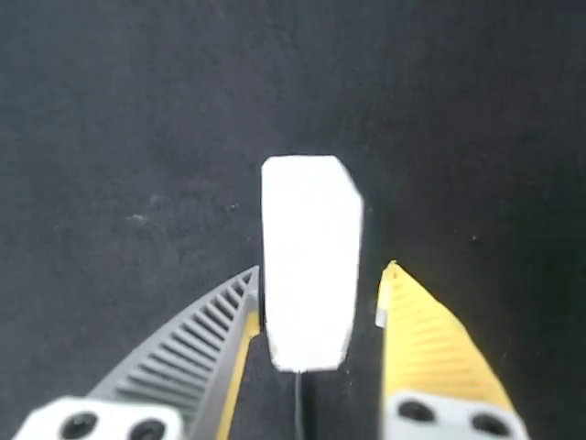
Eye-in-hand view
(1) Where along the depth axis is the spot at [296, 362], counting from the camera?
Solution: 10.8cm
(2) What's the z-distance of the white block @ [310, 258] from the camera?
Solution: 10.5cm
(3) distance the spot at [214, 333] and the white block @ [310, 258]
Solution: 2.9cm
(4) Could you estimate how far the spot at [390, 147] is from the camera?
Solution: 10.6cm
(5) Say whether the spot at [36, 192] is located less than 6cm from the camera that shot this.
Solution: no
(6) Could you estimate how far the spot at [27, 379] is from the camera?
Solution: 12.8cm
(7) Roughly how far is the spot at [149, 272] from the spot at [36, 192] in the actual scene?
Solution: 3.7cm
